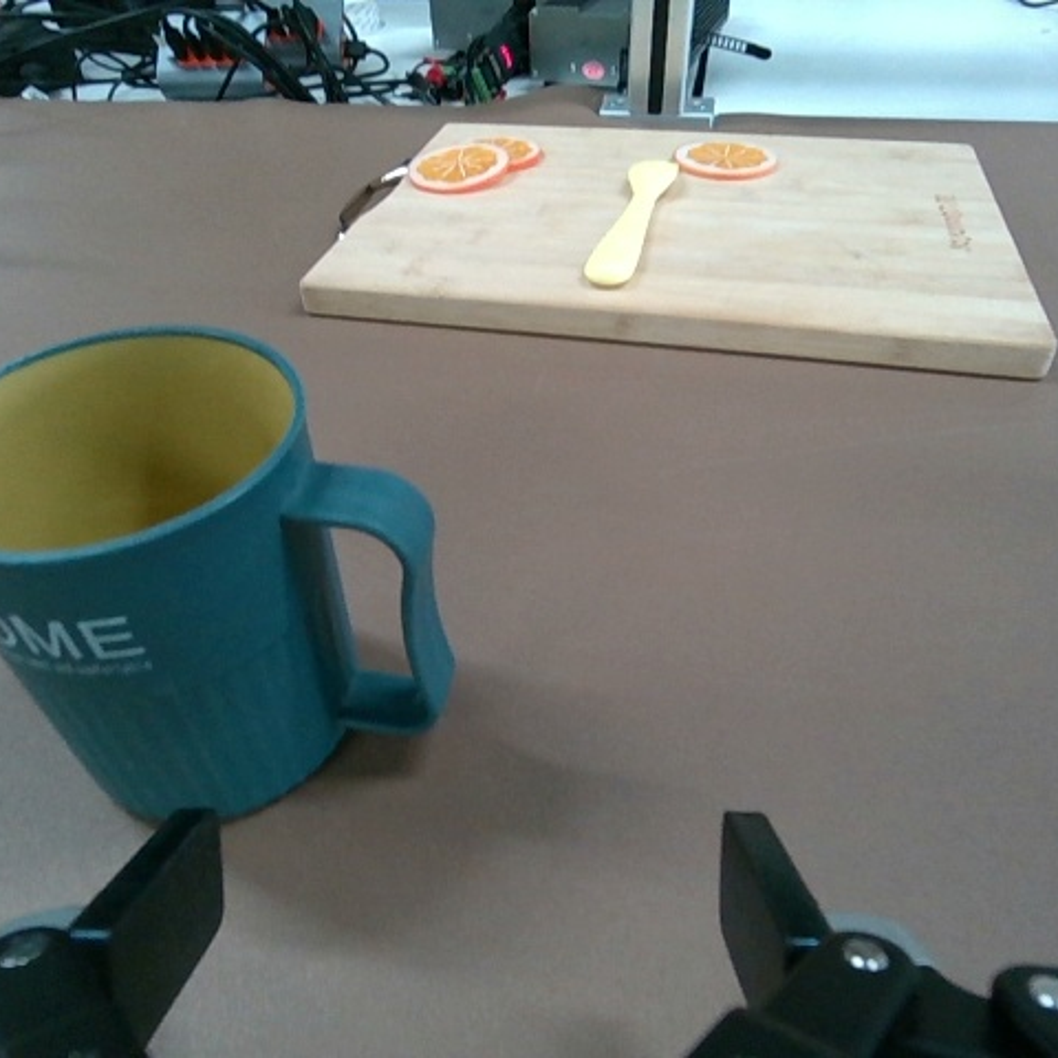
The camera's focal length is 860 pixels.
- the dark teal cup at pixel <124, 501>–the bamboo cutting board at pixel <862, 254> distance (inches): 13.5
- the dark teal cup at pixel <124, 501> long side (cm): 12.0
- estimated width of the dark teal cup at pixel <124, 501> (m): 0.078
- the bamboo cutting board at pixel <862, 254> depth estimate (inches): 15.8
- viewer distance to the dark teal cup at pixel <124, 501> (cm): 22.9
